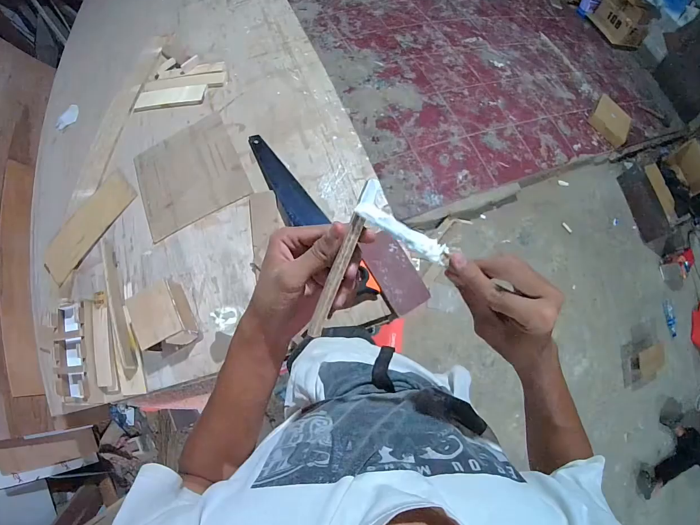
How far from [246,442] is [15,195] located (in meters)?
1.76

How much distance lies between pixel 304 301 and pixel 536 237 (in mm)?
1588

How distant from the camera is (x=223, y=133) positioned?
90.3cm

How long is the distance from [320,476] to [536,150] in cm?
184.4

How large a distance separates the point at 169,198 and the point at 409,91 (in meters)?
1.33

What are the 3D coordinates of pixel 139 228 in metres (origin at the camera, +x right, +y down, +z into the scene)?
(-0.574, -0.099, 0.827)

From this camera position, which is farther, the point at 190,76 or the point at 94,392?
the point at 190,76

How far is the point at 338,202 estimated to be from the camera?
0.86 meters

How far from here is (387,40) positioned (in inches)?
68.58

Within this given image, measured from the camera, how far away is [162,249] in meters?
0.82

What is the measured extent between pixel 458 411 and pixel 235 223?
2.202 feet

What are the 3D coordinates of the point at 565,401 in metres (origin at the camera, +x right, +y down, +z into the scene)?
(0.242, 0.150, 0.310)

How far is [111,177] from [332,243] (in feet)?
3.15

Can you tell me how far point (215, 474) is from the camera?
31.4cm

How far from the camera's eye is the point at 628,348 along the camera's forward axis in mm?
1455

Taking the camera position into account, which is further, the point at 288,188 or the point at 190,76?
the point at 190,76

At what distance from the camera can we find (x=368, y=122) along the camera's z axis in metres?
1.59

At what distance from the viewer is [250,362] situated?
12.19 inches

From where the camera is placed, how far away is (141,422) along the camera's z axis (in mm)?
1341

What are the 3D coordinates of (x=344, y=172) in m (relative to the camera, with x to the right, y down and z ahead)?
(-0.012, -0.230, 0.868)
